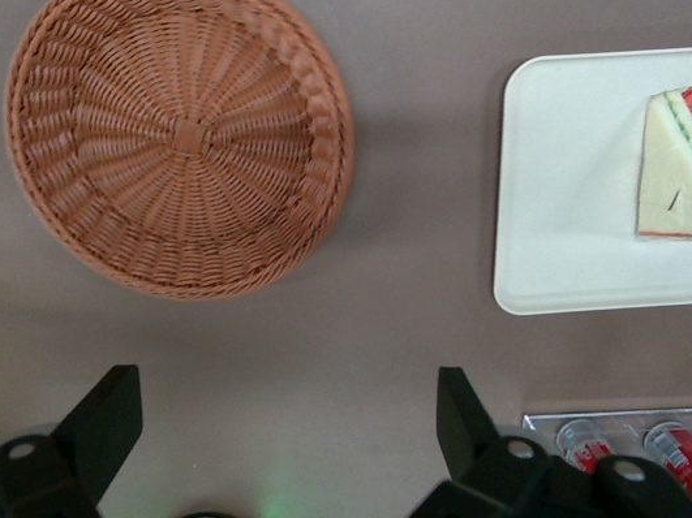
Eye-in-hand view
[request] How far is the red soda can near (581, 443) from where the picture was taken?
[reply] About 572 millimetres.
